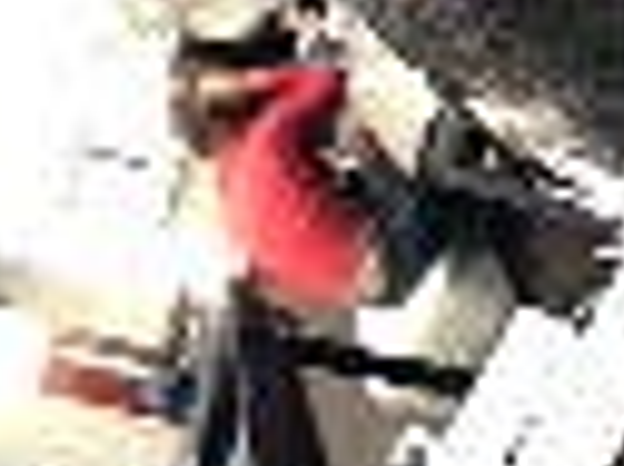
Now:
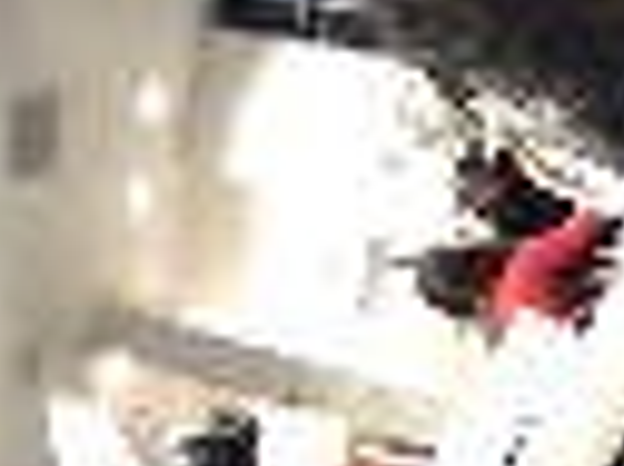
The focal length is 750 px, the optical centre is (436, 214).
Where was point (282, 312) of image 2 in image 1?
out of view
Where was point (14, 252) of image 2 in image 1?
out of view
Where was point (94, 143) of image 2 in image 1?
out of view
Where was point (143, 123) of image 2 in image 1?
out of view
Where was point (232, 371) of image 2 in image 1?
out of view
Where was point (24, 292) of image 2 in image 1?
out of view
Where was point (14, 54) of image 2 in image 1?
out of view
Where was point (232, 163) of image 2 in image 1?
out of view
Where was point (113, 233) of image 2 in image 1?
out of view
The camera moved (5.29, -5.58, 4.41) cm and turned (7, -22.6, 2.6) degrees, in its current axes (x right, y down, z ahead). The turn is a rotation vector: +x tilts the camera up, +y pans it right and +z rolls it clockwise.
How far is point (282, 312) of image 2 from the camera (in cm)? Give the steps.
In image 1: out of view, so can't triangulate
Estimated depth ≈ 619.9 cm
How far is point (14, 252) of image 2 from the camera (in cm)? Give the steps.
In image 1: out of view, so can't triangulate
Estimated depth ≈ 447.9 cm
